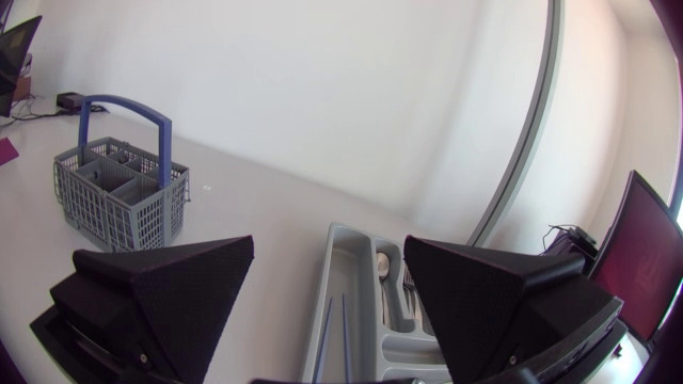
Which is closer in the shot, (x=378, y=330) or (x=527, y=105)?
(x=378, y=330)

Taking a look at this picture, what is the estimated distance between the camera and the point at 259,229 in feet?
1.534

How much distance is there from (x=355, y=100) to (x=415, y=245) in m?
0.701

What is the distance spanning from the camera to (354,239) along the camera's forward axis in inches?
18.76

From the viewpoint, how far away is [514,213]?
872 mm

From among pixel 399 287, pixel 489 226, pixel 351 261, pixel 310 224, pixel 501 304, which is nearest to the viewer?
pixel 501 304

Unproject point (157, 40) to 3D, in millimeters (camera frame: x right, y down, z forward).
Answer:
(-669, -536, 634)

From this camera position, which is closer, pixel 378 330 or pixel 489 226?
pixel 378 330

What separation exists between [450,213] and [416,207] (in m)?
0.157

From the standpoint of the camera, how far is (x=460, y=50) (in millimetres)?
664

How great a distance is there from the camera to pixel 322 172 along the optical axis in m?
0.813

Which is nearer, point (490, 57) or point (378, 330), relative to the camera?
point (378, 330)

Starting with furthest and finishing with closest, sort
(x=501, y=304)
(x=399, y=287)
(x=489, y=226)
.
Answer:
(x=489, y=226)
(x=399, y=287)
(x=501, y=304)

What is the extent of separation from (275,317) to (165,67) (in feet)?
2.950

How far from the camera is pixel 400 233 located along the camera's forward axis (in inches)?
26.50

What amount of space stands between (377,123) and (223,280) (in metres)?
0.741

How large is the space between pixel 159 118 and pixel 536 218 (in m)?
1.418

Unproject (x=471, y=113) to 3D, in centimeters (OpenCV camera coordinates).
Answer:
(49.4, -23.4, 73.8)

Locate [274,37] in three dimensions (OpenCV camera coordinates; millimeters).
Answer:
(-182, -452, 665)

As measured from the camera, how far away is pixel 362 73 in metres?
0.705

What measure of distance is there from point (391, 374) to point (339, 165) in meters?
0.654

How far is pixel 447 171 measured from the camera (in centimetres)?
81.0

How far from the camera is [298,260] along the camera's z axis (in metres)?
0.422
